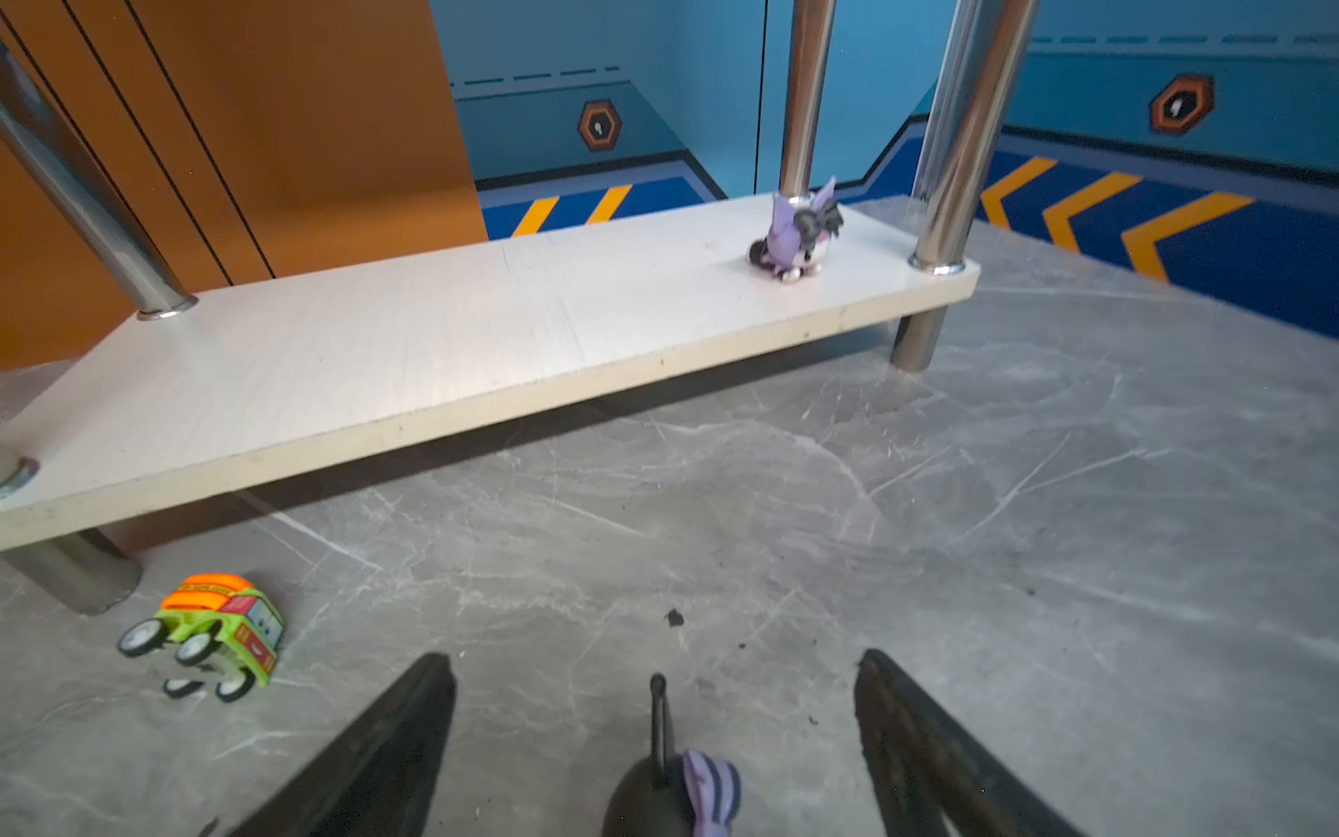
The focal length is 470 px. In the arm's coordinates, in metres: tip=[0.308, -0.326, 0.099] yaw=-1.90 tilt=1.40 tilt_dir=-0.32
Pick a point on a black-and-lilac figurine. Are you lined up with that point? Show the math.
Black-and-lilac figurine: at (674, 790)
Going straight down, the gripper lands at: (651, 753)
Gap right in the image ~ 0.005 m
Gap up in the image ~ -0.007 m
Image right, in the arm's axes = (cos(yaw), sin(yaw)) = (cos(-1.90), sin(-1.90)) = (-0.323, -0.946)
Image up, in the arm's axes = (-sin(yaw), cos(yaw)) = (0.946, -0.323)
Move = gap right * image right + gap up * image up = 0.005 * (-0.323, -0.946) + (-0.007) * (0.946, -0.323) = (-0.008, -0.002) m
Target = tip + move = (0.308, -0.326) + (-0.008, -0.002) = (0.300, -0.328) m
Distance to move = sqrt((-0.008)**2 + (-0.002)**2) = 0.008 m
Lined up (within 0.02 m)? 0.008 < 0.02, so yes
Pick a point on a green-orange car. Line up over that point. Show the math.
Green-orange car: at (210, 630)
Going straight down, the gripper lands at: (651, 753)
Gap right in the image ~ -0.167 m
Gap up in the image ~ 0.053 m
Image right, in the arm's axes = (cos(yaw), sin(yaw)) = (cos(-1.90), sin(-1.90)) = (-0.323, -0.946)
Image up, in the arm's axes = (-sin(yaw), cos(yaw)) = (0.946, -0.323)
Move = gap right * image right + gap up * image up = -0.167 * (-0.323, -0.946) + 0.053 * (0.946, -0.323) = (0.104, 0.141) m
Target = tip + move = (0.308, -0.326) + (0.104, 0.141) = (0.412, -0.185) m
Distance to move = sqrt(0.104**2 + 0.141**2) = 0.175 m
Lined up already (within 0.02 m)? 0.175 >= 0.02, so no
